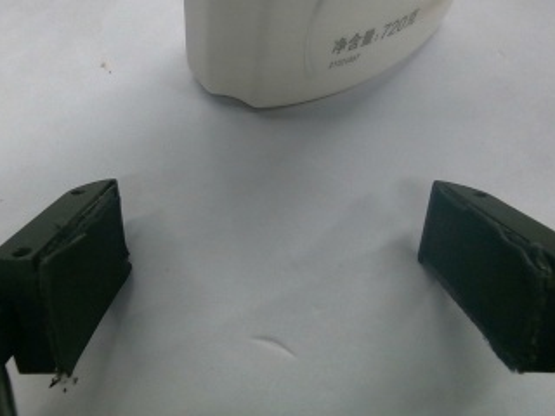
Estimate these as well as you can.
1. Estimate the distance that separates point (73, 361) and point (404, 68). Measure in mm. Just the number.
133
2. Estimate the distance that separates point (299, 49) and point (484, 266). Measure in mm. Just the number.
69
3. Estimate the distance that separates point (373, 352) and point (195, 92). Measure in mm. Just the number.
96
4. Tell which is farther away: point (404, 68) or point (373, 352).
point (404, 68)
